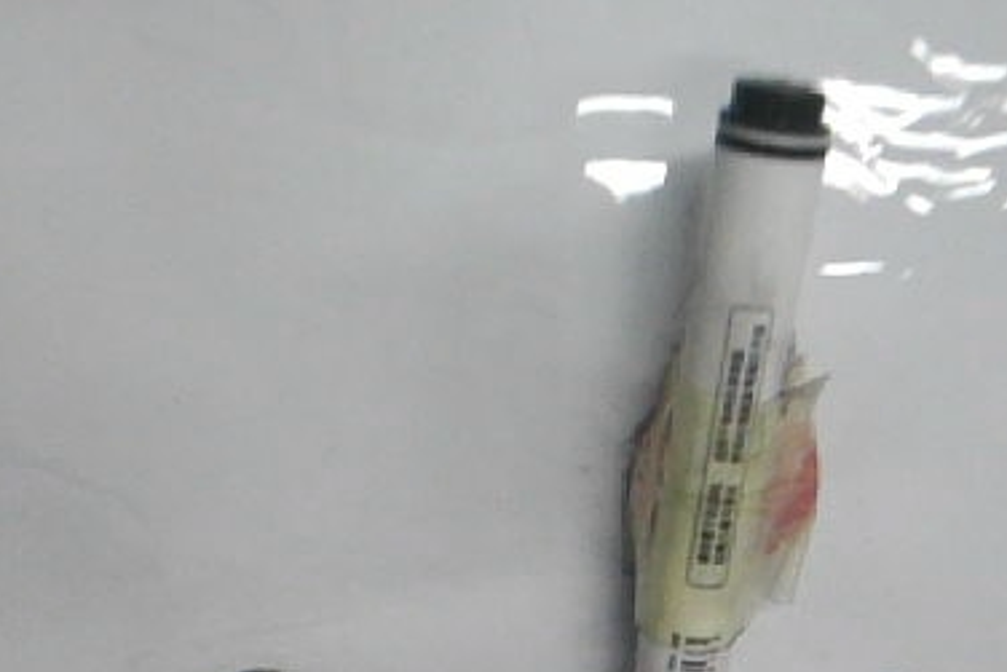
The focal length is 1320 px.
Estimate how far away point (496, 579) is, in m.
0.22
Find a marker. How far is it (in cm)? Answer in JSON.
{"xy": [724, 459], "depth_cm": 19.1}
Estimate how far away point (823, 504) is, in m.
0.22
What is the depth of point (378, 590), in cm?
22.1
